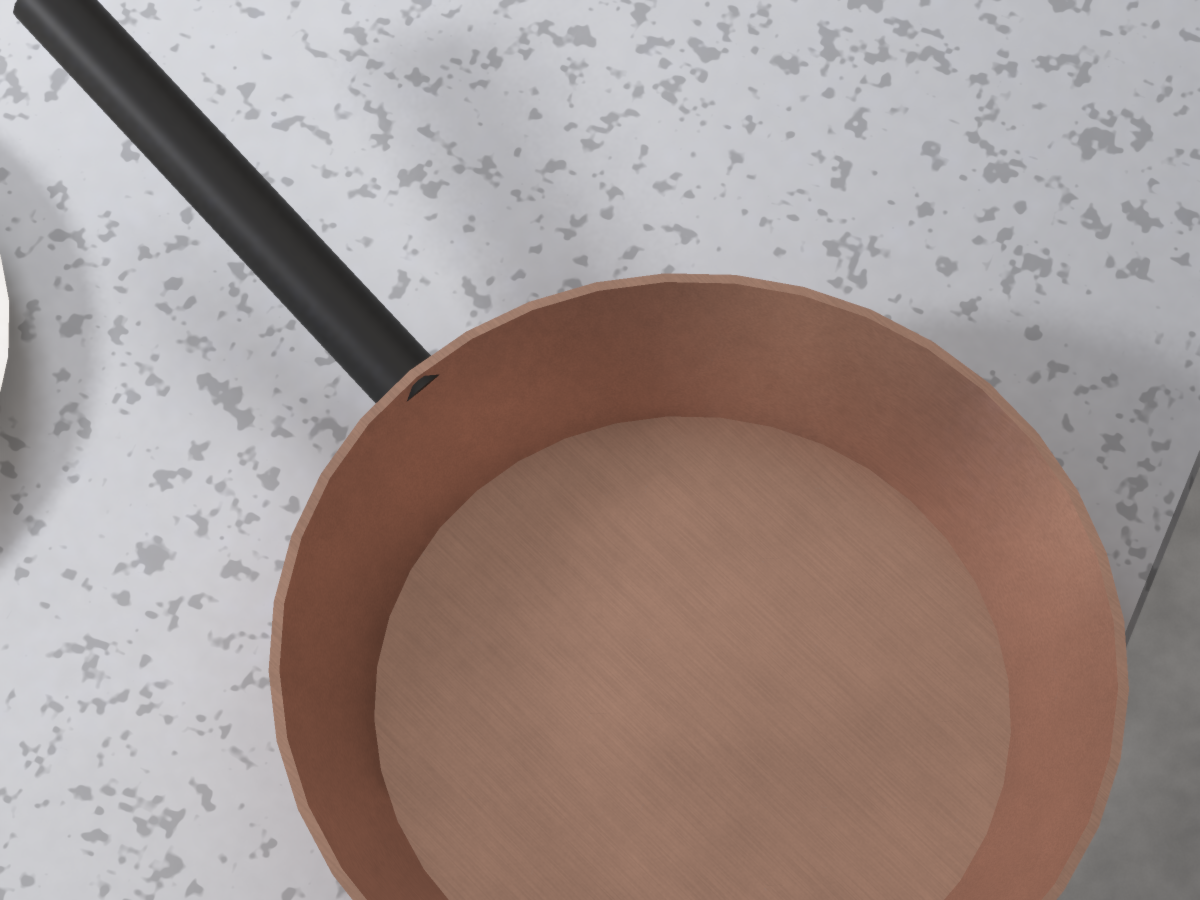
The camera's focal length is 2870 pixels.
### Need depth of the spot at pixel (669, 255) from the camera. (in cm) Digits only.
90.9

### depth of the pan at (661, 584)
(in cm) Digits only.
85.4

### How far into the scene is the spot at pixel (1079, 508), counting from the camera? (in cm) Digits only.
82.2

